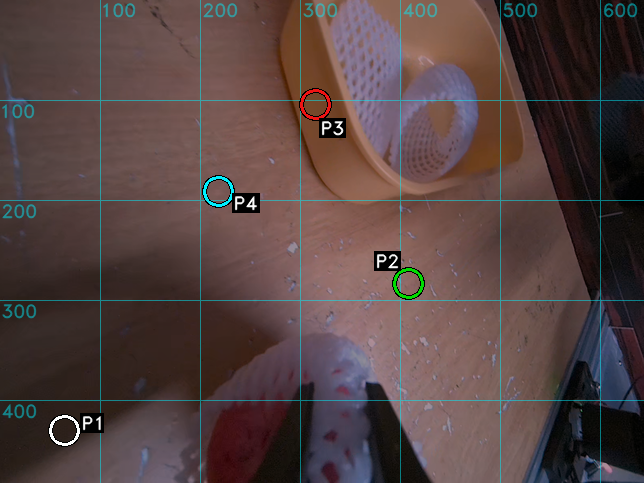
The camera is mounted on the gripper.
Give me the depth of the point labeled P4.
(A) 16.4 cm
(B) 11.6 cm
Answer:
(A) 16.4 cm
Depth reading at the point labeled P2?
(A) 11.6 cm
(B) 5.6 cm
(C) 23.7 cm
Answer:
(C) 23.7 cm
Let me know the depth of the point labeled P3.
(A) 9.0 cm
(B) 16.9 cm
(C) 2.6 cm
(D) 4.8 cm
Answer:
(B) 16.9 cm
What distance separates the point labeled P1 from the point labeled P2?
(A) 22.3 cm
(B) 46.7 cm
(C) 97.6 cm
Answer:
(A) 22.3 cm
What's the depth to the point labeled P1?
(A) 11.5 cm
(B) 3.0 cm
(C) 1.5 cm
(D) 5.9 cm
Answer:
(A) 11.5 cm
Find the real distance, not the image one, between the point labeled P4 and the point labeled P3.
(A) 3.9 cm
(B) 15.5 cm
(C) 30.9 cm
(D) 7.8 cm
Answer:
(D) 7.8 cm
